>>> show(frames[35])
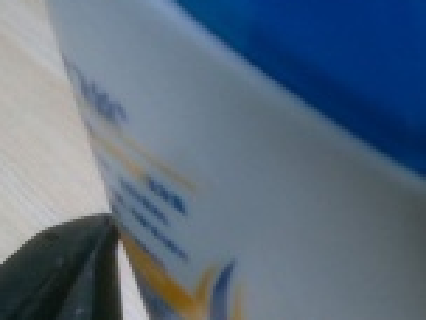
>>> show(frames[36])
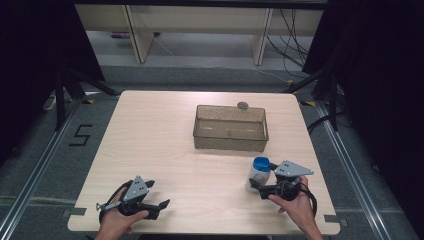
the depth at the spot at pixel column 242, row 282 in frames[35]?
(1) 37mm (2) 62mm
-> (2) 62mm
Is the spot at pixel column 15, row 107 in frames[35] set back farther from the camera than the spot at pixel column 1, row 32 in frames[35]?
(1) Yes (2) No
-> (2) No
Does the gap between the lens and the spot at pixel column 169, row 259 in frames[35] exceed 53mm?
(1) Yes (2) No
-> (1) Yes
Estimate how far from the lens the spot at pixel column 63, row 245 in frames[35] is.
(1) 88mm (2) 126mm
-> (1) 88mm
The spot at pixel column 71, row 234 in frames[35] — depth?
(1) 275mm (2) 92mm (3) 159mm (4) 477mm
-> (2) 92mm
